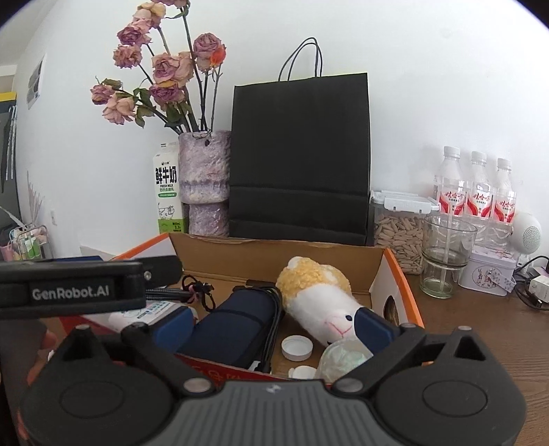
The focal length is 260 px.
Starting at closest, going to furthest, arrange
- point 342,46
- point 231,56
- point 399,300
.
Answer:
point 399,300 → point 342,46 → point 231,56

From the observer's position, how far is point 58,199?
105.3 cm

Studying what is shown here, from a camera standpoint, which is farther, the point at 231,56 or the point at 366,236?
the point at 231,56

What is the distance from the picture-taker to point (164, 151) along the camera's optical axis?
1.844ft

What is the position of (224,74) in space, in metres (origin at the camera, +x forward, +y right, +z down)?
(0.546, -0.119, -0.363)

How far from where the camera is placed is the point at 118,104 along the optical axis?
0.416 metres

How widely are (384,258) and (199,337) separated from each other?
235mm

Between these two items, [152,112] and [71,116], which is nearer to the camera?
[152,112]

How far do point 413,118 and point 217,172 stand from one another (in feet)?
1.331

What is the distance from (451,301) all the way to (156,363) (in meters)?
0.385

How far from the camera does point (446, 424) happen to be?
0.031 metres

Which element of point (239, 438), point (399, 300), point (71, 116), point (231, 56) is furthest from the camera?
point (71, 116)

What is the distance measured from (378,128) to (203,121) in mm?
341

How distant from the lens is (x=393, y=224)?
0.384m

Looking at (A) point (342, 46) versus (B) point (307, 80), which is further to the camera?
(A) point (342, 46)

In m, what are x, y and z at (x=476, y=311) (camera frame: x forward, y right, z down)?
(0.268, 0.288, 0.116)

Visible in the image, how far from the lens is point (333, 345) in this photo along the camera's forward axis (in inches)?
6.39

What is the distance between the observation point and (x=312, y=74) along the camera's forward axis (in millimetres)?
481

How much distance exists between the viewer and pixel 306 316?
0.219 meters

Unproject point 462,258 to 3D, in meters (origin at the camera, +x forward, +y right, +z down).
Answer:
(0.289, 0.264, 0.043)

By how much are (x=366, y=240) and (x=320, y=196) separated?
0.360 feet

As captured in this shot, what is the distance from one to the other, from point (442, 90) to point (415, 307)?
453 millimetres

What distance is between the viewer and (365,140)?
364 mm
